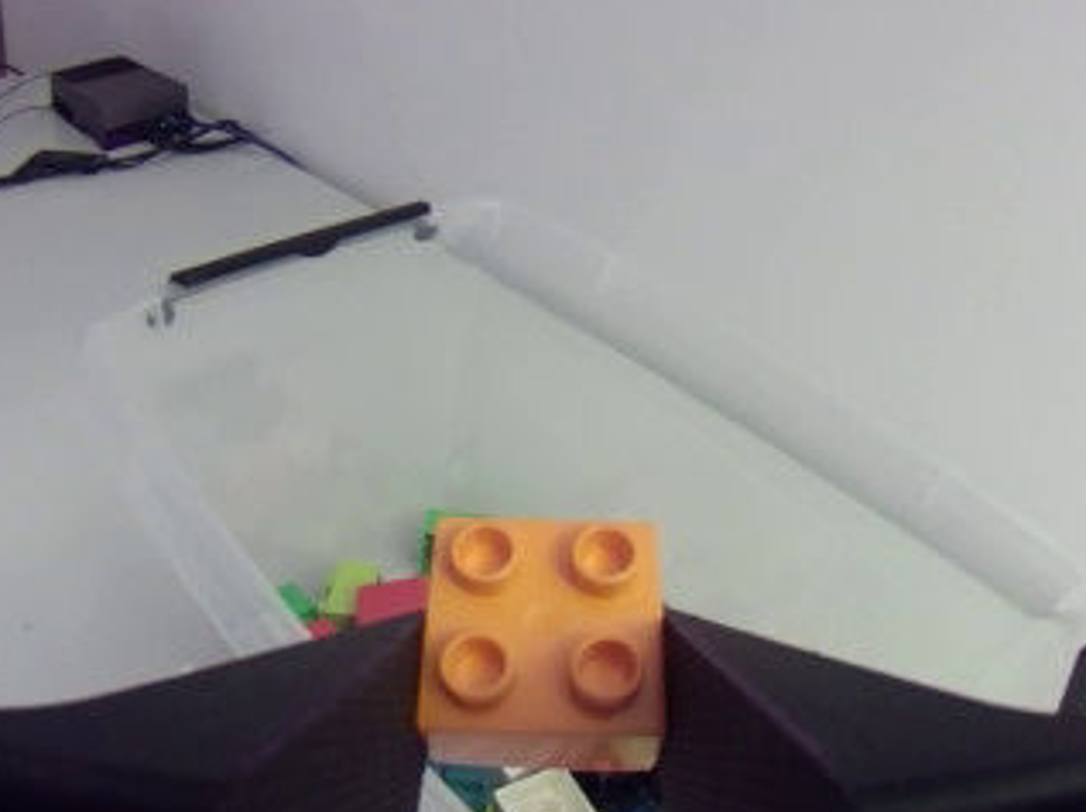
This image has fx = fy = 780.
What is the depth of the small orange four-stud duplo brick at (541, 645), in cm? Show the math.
Real span ≈ 3.3 cm
Endpoints: (541, 519), (541, 769)
Span in pixels = 769 - 519 = 250 px
Depth = focal length * real span / span in pixels = 780 * 3.3 / 250 = 10.3 cm
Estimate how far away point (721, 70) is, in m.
0.440
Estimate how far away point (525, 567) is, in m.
0.100
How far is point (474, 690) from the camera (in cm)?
8.9
